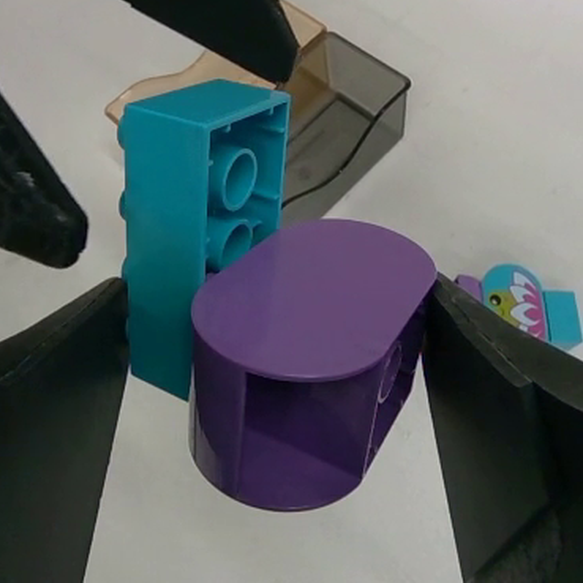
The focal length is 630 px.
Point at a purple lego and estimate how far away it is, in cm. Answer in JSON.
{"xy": [307, 330], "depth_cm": 11.1}
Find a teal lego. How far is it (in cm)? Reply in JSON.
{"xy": [203, 144], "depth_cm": 11.2}
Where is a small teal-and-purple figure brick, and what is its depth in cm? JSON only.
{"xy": [511, 291], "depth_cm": 37.4}
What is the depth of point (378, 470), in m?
0.374
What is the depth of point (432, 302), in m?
0.131
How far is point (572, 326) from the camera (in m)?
0.367
